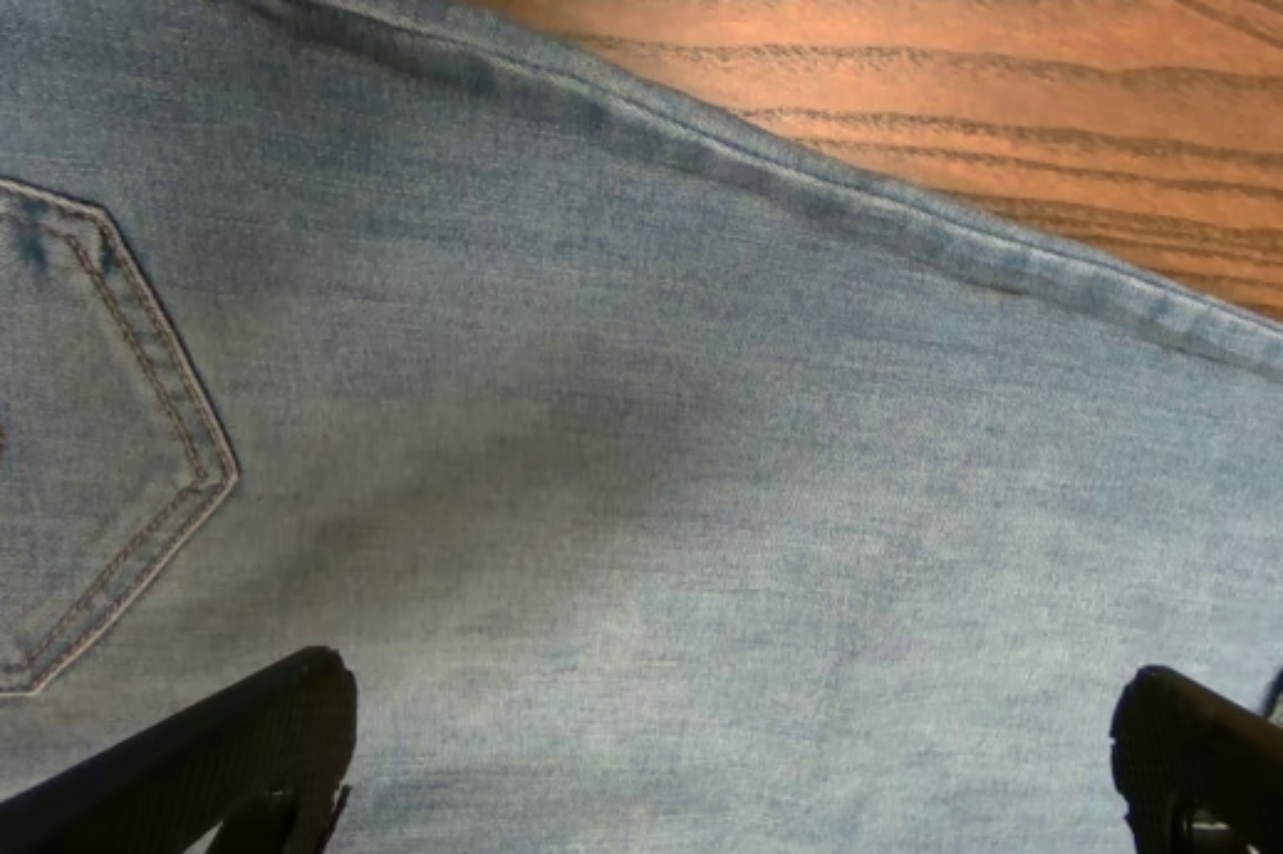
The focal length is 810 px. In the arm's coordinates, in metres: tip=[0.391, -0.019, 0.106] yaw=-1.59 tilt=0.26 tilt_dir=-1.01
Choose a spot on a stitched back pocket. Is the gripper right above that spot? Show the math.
Stitched back pocket: at (58, 434)
Going straight down, the gripper lands at: (636, 407)
Offset right in the picture ≈ -0.128 m
Offset up in the picture ≈ 0.001 m
Picture right, in the arm's axes = (cos(yaw), sin(yaw)) = (cos(-1.59), sin(-1.59)) = (-0.019, -1.000)
Picture up, in the arm's axes = (-sin(yaw), cos(yaw)) = (1.000, -0.019)
Move = offset right × picture right + offset up × picture up = -0.128 × (-0.019, -1.000) + 0.001 × (1.000, -0.019) = (0.003, 0.128) m
Goal = tip + move = (0.391, -0.019) + (0.003, 0.128) = (0.394, 0.109) m
Distance to move = √(0.003² + 0.128²) = 0.128 m
Lined up (within 0.02 m)? 0.128 ≥ 0.02, so no
